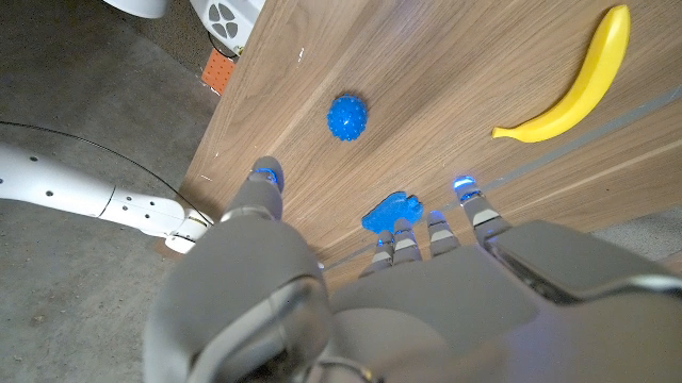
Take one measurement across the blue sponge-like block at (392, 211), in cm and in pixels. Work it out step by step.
Physical size: about 14.1 cm
Edges: (362, 223), (419, 202)
Size in the image = sqrt((419 - 362)^2 + (223 - 202)^2) = 61 px
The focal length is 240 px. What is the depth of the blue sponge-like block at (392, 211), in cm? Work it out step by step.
Depth = focal length * physical size / size in the image = 240 * 14.1 / 61 = 55.5 cm
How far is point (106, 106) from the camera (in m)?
0.963
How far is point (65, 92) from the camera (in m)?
0.886
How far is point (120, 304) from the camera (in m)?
0.762
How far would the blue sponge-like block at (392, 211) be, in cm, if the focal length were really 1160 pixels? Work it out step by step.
Depth = focal length * physical size / size in the image = 1160 * 14.1 / 61 = 268.1 cm
